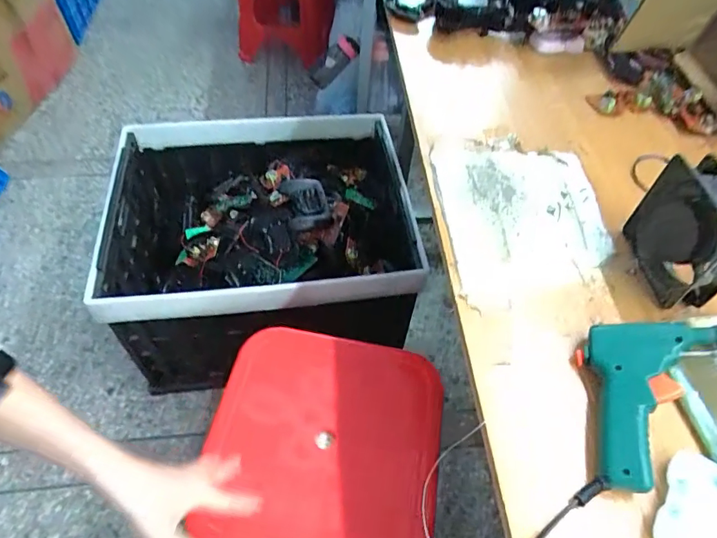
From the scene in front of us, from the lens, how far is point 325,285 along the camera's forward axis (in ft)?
2.956

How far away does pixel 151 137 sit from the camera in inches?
45.57

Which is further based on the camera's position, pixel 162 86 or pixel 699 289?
pixel 162 86

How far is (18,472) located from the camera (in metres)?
1.051

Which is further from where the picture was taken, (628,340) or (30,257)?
(30,257)

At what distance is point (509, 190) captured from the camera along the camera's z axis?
62.2cm

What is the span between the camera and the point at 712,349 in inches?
17.11

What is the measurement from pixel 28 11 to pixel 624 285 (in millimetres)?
1983

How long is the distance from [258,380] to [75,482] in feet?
2.176

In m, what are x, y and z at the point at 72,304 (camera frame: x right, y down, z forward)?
(-0.785, 0.097, 1.309)

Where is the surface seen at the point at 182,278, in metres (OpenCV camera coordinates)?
(-0.391, 0.021, 1.057)

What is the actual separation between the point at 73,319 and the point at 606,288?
1319 mm

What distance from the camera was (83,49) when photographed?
6.719 feet

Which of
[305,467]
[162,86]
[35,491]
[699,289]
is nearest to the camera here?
[699,289]

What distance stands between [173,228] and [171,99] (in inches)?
35.95

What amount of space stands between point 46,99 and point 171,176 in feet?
3.114

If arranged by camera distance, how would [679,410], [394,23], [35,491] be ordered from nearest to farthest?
[679,410]
[394,23]
[35,491]

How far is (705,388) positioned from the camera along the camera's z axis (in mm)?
428

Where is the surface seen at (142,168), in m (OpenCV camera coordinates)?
(-0.524, -0.245, 1.158)

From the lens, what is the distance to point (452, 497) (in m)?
1.086

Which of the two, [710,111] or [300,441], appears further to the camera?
[710,111]

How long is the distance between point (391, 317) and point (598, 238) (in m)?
0.595

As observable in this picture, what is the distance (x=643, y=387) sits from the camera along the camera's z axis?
424 millimetres
